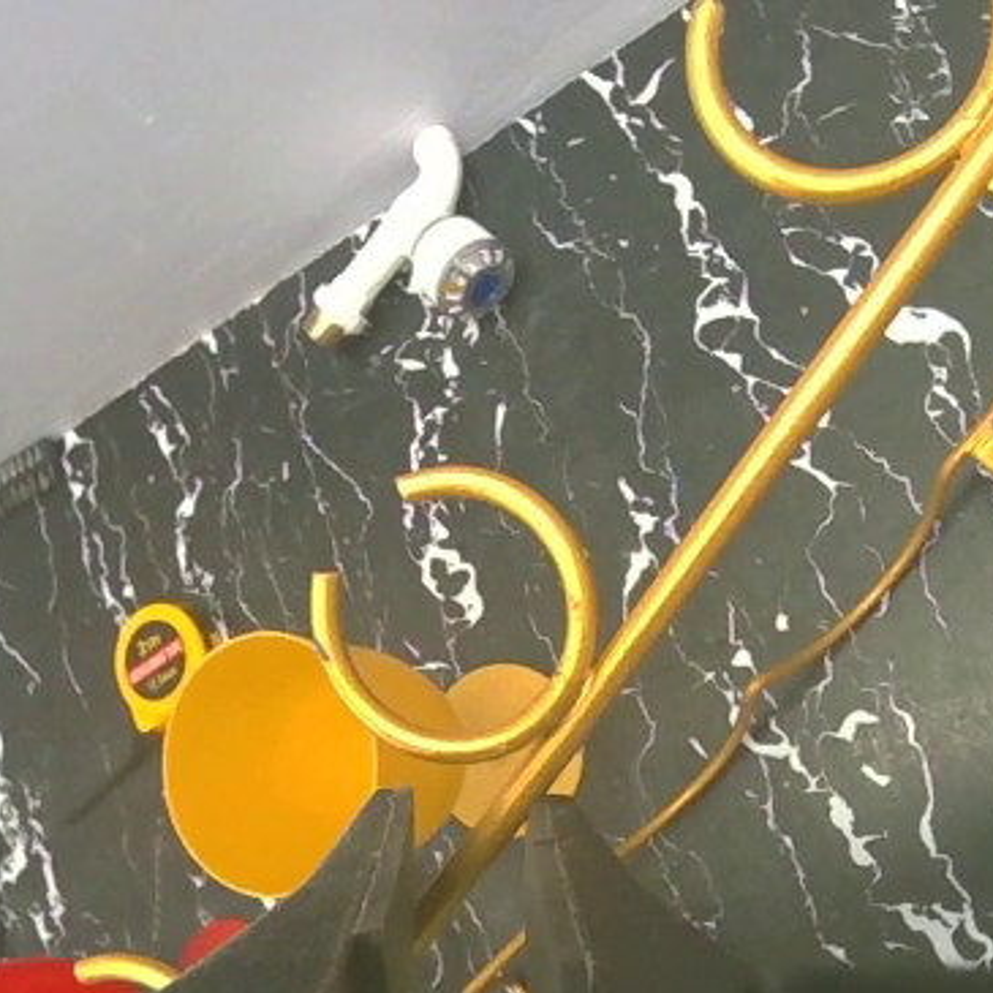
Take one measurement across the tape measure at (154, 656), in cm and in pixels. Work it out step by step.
Actual size ~ 5.6 cm
Endpoints: (128, 703), (181, 608)
Size in the image = sqrt((181 - 128)**2 + (703 - 608)**2) = 109 px
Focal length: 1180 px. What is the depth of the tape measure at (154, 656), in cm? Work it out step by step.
Depth = focal length * actual size / size in the image = 1180 * 5.6 / 109 = 60.6 cm
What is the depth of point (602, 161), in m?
0.506
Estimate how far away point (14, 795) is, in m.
0.652
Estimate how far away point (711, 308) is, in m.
0.480
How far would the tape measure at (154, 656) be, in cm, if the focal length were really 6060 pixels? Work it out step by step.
Depth = focal length * actual size / size in the image = 6060 * 5.6 / 109 = 311.3 cm
